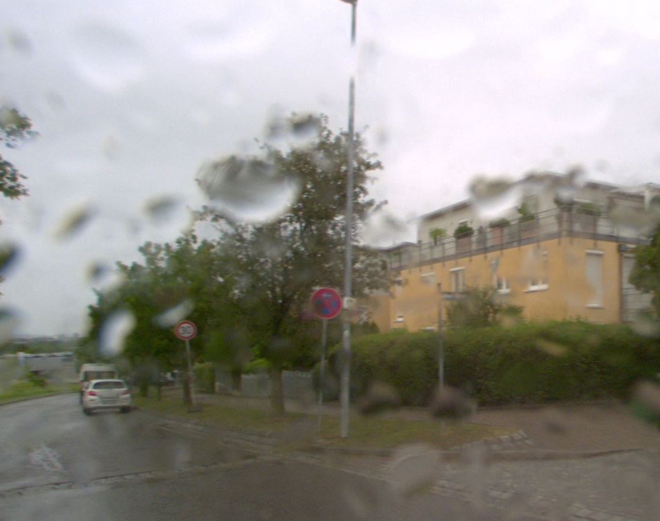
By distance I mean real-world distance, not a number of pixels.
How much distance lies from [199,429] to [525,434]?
10011 millimetres

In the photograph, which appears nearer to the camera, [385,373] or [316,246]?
[316,246]

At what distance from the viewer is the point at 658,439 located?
25.8 ft

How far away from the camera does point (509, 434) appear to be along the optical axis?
8185 mm

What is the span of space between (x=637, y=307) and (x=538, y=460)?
17073 millimetres

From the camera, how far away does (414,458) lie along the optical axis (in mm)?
8049

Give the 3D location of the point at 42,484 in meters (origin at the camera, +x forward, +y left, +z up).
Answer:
(8.48, 3.66, -2.97)

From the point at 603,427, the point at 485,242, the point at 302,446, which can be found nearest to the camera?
the point at 603,427

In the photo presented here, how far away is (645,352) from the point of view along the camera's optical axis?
13.1m

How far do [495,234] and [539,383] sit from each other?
1120cm

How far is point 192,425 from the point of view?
16.6 metres

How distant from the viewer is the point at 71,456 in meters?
11.6

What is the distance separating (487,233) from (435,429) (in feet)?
65.5

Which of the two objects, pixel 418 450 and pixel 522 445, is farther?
pixel 418 450

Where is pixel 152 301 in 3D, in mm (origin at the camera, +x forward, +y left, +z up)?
(21242, 5547, -1474)

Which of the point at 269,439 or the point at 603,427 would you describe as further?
the point at 269,439

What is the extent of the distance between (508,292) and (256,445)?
49.4 feet

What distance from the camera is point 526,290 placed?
22.1 meters

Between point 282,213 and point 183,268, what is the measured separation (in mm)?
11157

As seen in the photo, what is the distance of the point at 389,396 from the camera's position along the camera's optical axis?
61.3 feet

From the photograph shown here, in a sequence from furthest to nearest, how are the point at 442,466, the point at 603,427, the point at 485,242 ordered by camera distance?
the point at 485,242, the point at 603,427, the point at 442,466

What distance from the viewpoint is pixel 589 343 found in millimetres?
13456

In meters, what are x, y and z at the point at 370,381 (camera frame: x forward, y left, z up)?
(19.59, -1.43, -4.05)
